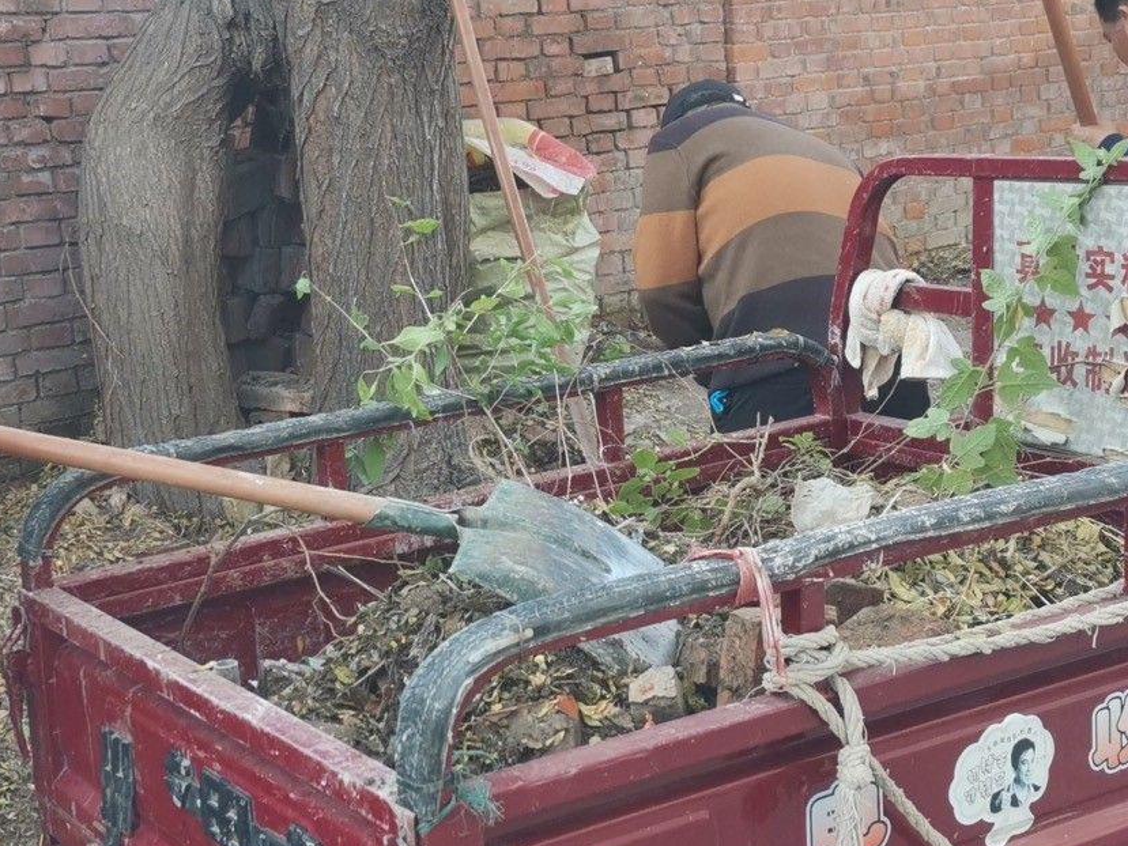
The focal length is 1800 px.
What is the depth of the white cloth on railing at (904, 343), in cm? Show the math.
Endpoints: (874, 268), (874, 399)
Physical span ≈ 28.3 cm
Apparent span = 399 - 268 = 131 px
Depth = focal length * physical span / apparent span = 1800 * 28.3 / 131 = 388.9 cm
